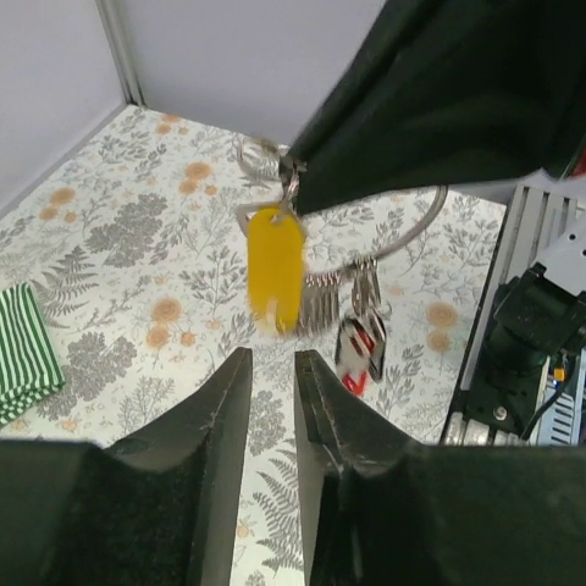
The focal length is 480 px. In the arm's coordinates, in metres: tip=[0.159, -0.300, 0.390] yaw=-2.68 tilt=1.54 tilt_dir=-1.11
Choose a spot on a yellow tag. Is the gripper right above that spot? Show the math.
Yellow tag: pixel (276, 238)
Spot straight below the gripper: (281, 565)
Error right in the image ≈ 0.003 m
Error up in the image ≈ 0.034 m
Image right, in the arm's axes = (cos(yaw), sin(yaw)) = (cos(-2.68), sin(-2.68)) = (-0.895, -0.445)
Image up, in the arm's axes = (-sin(yaw), cos(yaw)) = (0.445, -0.895)
Move = error right * image right + error up * image up = 0.003 * (-0.895, -0.445) + 0.034 * (0.445, -0.895) = (0.012, -0.032) m
Target = tip + move = (0.159, -0.300) + (0.012, -0.032) = (0.171, -0.332) m
Length of the move = sqrt(0.012^2 + (-0.032)^2) = 0.034 m
Lined up (within 0.02 m)? 0.034 >= 0.02, so no
